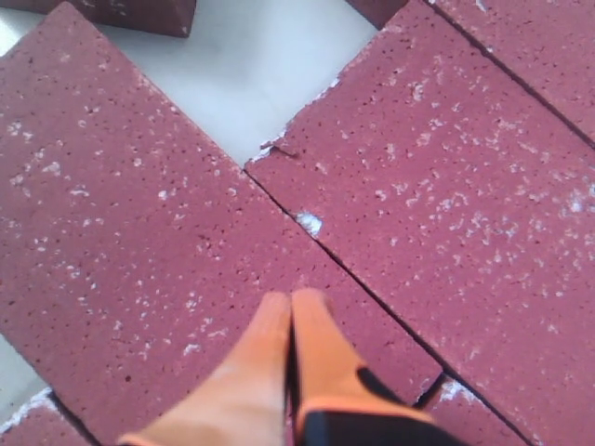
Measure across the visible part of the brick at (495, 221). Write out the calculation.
True span ~ 11.7 cm
Opposite edges: (402, 319), (576, 137)
Span in pixels = sqrt((576 - 402)**2 + (319 - 137)**2) = 252 px
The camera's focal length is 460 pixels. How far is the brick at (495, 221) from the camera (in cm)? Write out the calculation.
Depth = focal length * true span / span in pixels = 460 * 11.7 / 252 = 21.4 cm
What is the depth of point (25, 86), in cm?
20.8
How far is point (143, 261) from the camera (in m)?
0.20
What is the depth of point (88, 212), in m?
0.20
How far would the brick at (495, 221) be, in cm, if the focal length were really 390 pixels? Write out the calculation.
Depth = focal length * true span / span in pixels = 390 * 11.7 / 252 = 18.1 cm
